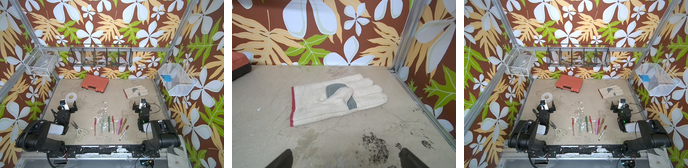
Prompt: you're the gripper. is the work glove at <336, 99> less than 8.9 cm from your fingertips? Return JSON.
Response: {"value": false}

